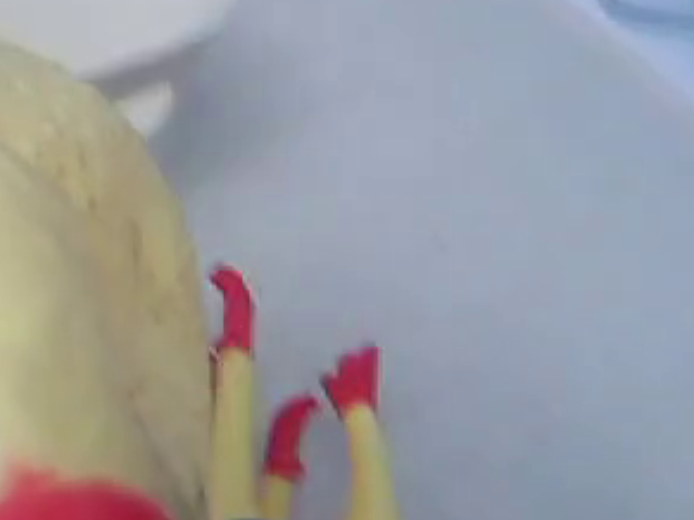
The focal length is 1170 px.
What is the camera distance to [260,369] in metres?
0.55

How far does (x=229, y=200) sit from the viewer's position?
0.62 meters

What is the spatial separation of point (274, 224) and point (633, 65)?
0.42m

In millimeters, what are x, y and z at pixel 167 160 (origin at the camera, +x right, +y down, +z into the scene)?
(-95, -54, 620)

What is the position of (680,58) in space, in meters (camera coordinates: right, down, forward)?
(0.252, -0.154, 0.955)

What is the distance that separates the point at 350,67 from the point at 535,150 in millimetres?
133

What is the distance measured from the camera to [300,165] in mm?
668

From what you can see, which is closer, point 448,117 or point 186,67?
point 186,67

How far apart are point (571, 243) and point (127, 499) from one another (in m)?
0.66

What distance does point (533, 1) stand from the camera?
936mm

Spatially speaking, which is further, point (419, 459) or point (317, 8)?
point (317, 8)

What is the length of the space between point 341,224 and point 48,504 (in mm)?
558

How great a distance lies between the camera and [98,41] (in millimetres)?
538

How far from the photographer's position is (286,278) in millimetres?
600

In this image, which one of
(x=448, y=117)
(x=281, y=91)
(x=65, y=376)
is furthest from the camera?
(x=448, y=117)

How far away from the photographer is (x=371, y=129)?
28.50 inches

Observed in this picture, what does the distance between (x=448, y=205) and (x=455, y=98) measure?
0.363 ft

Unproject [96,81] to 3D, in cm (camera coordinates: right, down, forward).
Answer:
(-8.7, -6.3, 40.3)

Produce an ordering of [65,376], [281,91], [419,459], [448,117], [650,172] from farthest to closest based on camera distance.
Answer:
1. [650,172]
2. [448,117]
3. [281,91]
4. [419,459]
5. [65,376]

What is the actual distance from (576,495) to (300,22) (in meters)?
0.35

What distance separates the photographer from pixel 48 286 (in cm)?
10.8

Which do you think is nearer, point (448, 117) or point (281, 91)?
point (281, 91)

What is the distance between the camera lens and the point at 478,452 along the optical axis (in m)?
0.58
